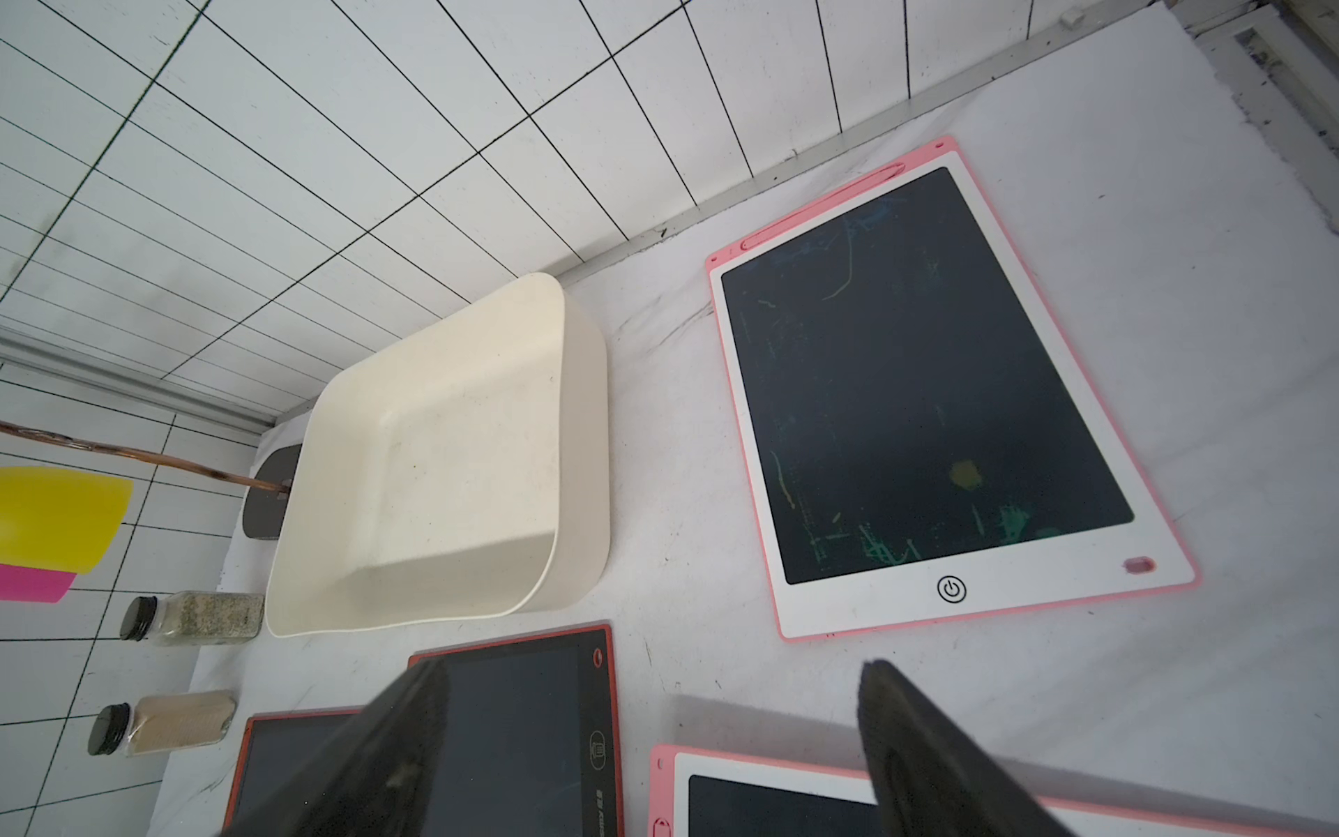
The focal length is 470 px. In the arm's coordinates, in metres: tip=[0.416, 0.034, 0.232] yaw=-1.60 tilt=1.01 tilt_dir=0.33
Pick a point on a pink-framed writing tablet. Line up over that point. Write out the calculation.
Pink-framed writing tablet: pixel (950, 486)
Spot straight below the gripper: (834, 673)
Offset right in the picture: about 0.076 m
Offset up in the picture: about 0.088 m
Picture right, in the arm's axes = (cos(yaw), sin(yaw)) = (cos(-1.60), sin(-1.60)) = (-0.029, -1.000)
Picture up, in the arm's axes = (-sin(yaw), cos(yaw)) = (1.000, -0.029)
Move = offset right * picture right + offset up * picture up = 0.076 * (-0.029, -1.000) + 0.088 * (1.000, -0.029) = (0.086, -0.079) m
Goal = tip + move = (0.416, 0.034) + (0.086, -0.079) = (0.502, -0.045) m
Distance to move = sqrt(0.086^2 + (-0.079)^2) = 0.117 m
Lined up before the move (within 0.02 m)? 0.117 >= 0.02, so no
